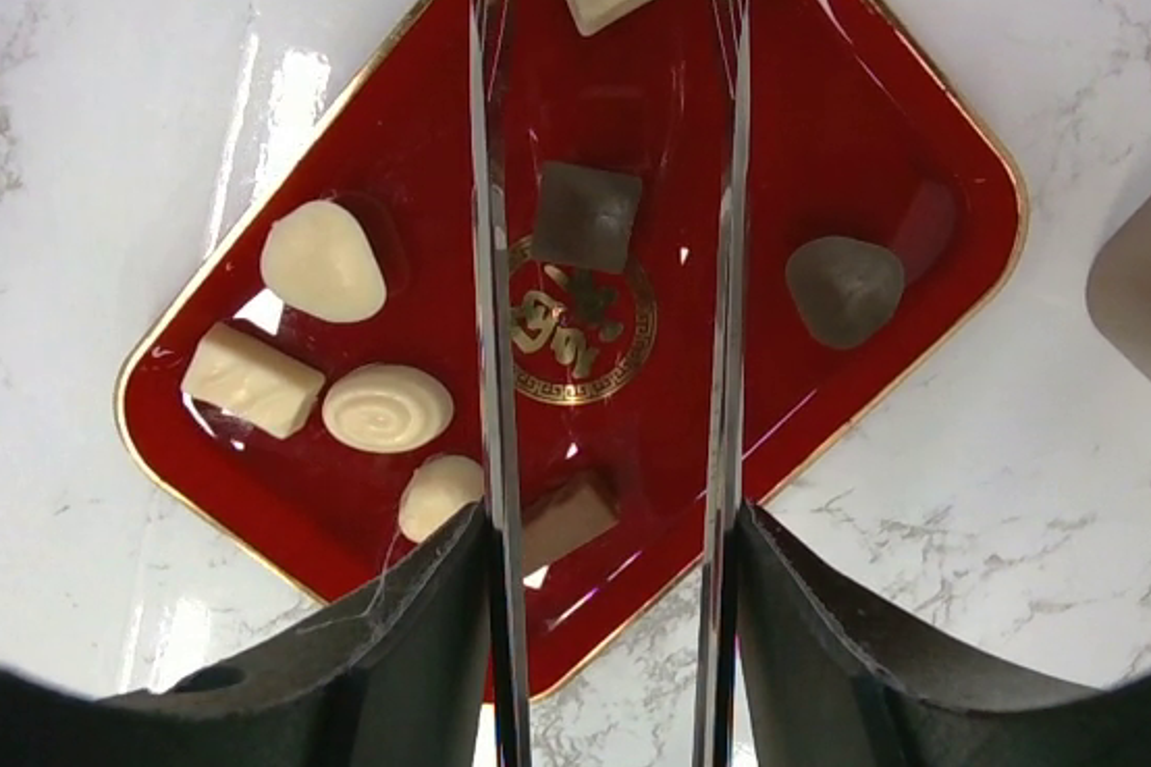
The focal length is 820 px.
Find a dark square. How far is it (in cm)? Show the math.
Position in the image: (586, 206)
Endpoints: (575, 267), (593, 169)
Size in pixels = sqrt((593 - 575)^2 + (267 - 169)^2) = 100 px
Real size ≈ 2.7 cm
Depth = focal length * real size / size in pixels = 820 * 2.7 / 100 = 22.1 cm
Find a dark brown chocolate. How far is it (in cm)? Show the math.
Position in the image: (844, 283)
Endpoints: (799, 307), (903, 266)
Size in pixels = sqrt((903 - 799)^2 + (307 - 266)^2) = 112 px
Real size ≈ 3.1 cm
Depth = focal length * real size / size in pixels = 820 * 3.1 / 112 = 22.7 cm
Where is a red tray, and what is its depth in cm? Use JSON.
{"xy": [859, 123], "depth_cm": 23.4}
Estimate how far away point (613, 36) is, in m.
0.224
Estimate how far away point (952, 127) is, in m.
0.221
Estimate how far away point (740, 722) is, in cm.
30.4
